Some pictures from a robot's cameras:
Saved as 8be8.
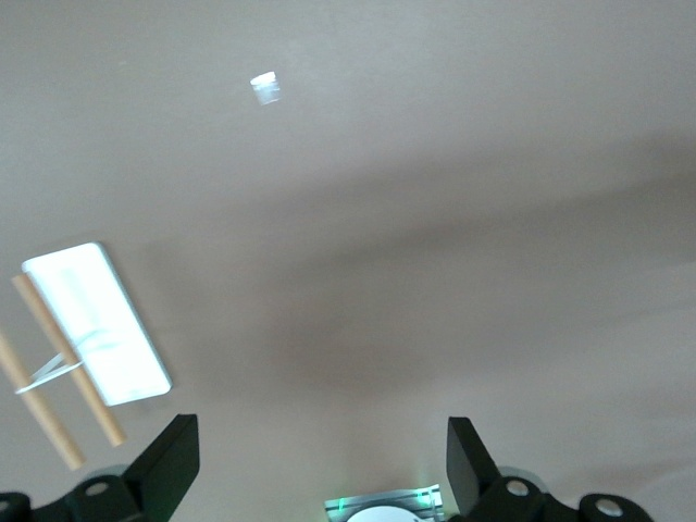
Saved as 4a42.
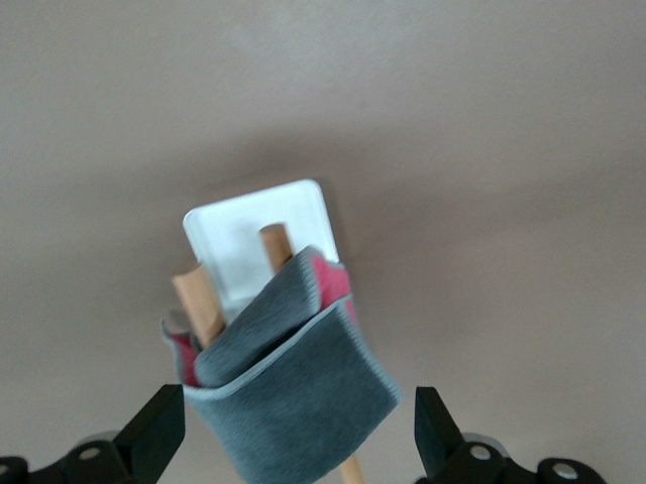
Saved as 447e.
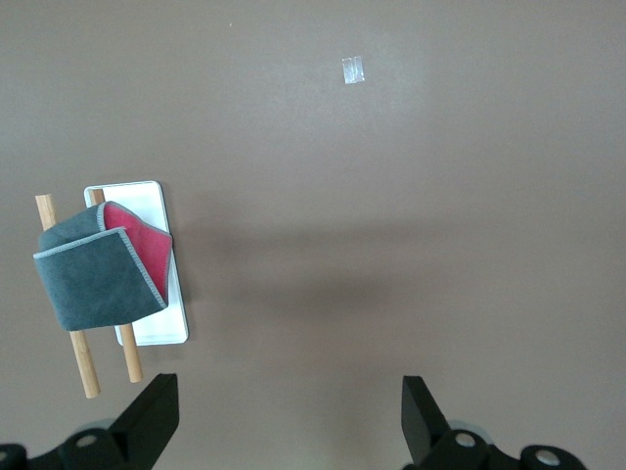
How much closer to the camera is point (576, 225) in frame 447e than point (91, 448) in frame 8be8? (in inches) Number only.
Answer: 6.4
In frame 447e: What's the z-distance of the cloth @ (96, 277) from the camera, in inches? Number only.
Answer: 16.6
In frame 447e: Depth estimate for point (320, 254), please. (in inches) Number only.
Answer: 21.1
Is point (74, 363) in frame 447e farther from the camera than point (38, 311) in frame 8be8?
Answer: Yes
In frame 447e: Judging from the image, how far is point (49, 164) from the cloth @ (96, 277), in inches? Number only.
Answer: 8.5
